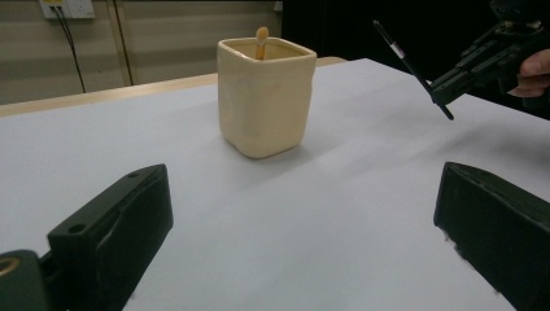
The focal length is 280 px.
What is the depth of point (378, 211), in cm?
26.0
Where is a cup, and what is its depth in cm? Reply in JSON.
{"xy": [263, 87], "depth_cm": 25.5}
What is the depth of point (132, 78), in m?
1.415
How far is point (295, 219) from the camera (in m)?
0.243
